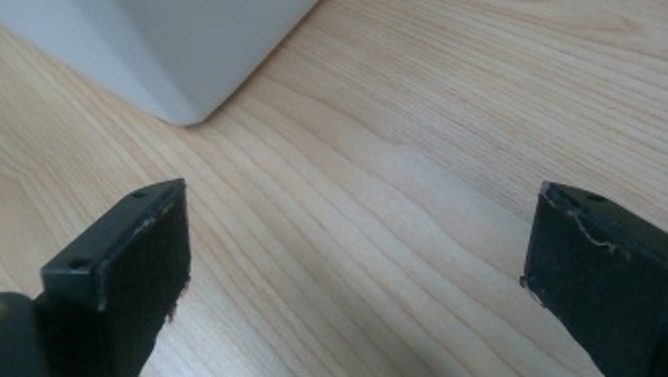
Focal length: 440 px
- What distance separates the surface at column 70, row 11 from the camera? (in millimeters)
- It's 135 millimeters away.
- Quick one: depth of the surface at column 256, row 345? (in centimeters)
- I'd say 14.1 centimeters.
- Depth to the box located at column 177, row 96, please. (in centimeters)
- The box located at column 177, row 96 sits about 16.5 centimeters away.
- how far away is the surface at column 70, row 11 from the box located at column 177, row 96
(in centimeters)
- It's about 4.4 centimeters.
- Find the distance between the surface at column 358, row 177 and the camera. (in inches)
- It's 6.5 inches away.
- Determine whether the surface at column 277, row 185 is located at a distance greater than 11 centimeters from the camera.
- Yes.
